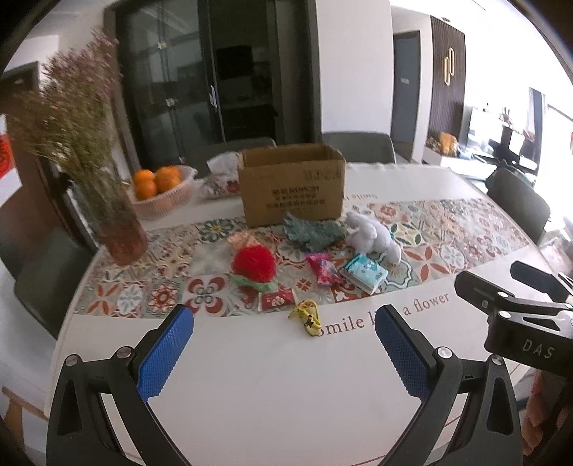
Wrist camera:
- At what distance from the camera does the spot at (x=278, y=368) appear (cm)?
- Roughly 28.0 cm from the viewpoint.
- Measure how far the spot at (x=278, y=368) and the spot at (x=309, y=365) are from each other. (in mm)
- Around 46 mm, point to point.
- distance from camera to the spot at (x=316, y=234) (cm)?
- The depth is 45.7 cm.
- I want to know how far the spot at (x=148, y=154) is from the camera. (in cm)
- Depth: 147.8 cm.
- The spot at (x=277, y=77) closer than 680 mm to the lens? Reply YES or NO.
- NO
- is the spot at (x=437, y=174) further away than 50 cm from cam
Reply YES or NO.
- YES
